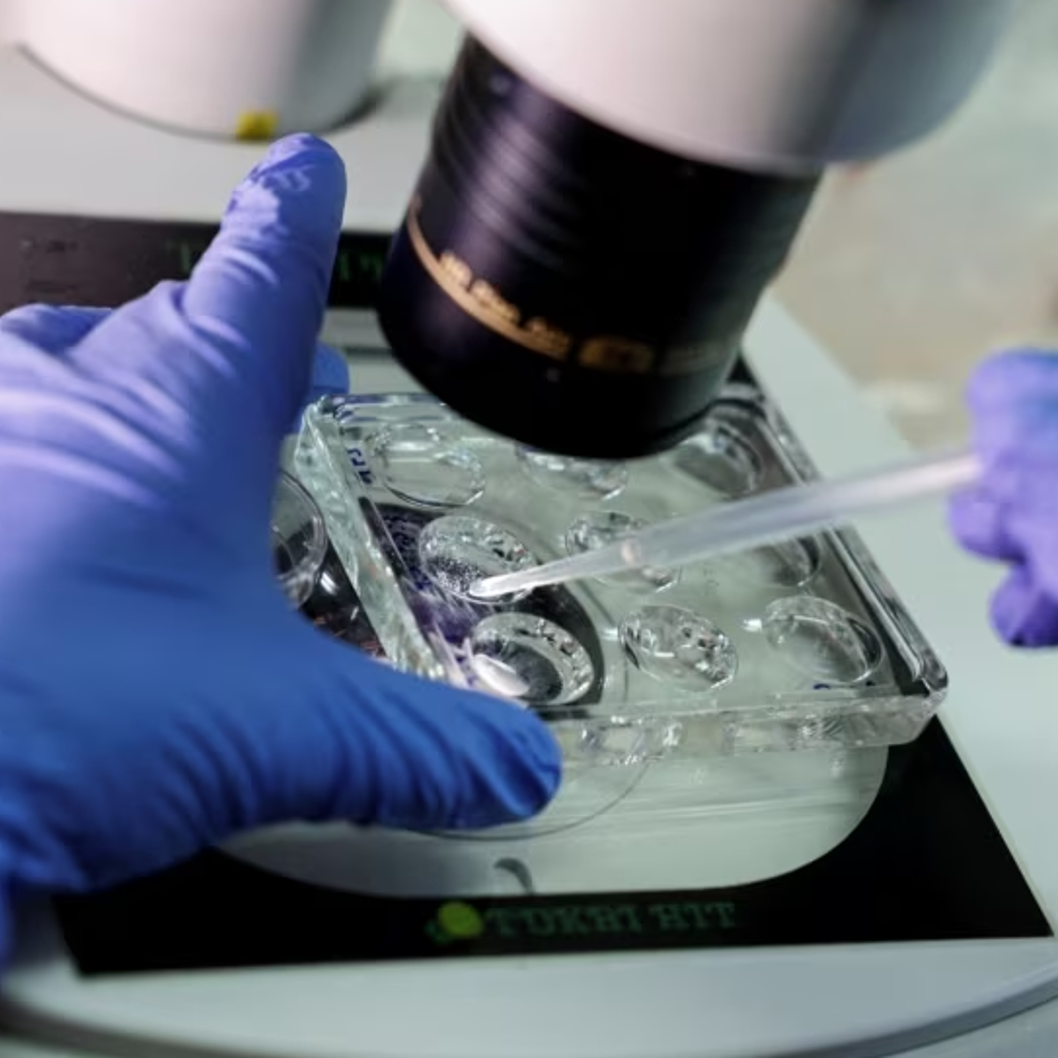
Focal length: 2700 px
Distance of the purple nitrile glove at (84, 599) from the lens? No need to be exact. approx. 387 mm
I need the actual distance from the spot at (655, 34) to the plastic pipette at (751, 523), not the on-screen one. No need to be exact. approx. 98 mm
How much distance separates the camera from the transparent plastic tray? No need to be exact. approx. 450 mm
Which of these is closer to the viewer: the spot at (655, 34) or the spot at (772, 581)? the spot at (655, 34)
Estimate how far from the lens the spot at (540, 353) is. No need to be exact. approx. 401 mm
